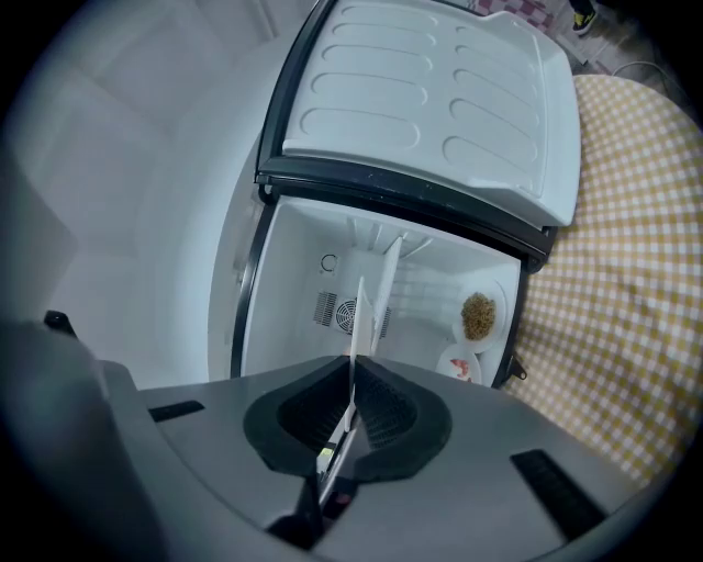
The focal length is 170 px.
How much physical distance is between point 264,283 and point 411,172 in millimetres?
253

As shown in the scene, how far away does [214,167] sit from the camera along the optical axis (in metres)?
1.089

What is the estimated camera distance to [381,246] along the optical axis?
35.1 centimetres

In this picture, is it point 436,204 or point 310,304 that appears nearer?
point 436,204

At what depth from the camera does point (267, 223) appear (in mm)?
231

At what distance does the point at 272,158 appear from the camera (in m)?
0.171

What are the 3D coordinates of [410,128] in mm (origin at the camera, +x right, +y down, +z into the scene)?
(67, -173, 148)

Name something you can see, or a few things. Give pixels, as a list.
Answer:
- plate (363, 327)

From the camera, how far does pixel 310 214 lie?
0.840ft

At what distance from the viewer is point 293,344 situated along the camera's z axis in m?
0.396

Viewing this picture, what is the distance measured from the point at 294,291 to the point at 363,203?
0.787 ft

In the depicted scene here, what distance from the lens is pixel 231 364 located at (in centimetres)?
22.3

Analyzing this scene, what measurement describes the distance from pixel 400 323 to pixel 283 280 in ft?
1.025

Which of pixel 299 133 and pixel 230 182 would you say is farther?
pixel 230 182

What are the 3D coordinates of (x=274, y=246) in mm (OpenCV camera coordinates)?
(-122, -49, 243)

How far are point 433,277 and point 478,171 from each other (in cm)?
31.0

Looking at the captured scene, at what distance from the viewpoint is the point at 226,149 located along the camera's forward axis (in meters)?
1.088

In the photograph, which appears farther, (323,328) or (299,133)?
(323,328)
